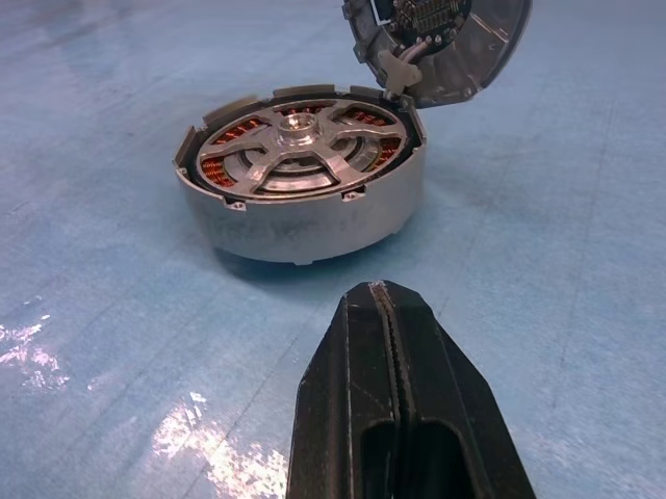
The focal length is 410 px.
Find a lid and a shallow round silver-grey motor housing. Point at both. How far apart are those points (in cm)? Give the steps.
Lid: at (435, 52), depth ≈ 15.7 cm
Shallow round silver-grey motor housing: at (304, 176), depth ≈ 14.7 cm
Gap across the image ≈ 7.1 cm
Depth gap = 15.7 - 14.7 = 1.0 cm
Straight-line distance = √(gap across the image² + depth gap²) = √(7.1² + 1.0²) = 7.2 cm
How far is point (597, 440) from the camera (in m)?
0.106
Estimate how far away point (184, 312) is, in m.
0.149
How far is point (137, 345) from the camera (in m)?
0.140
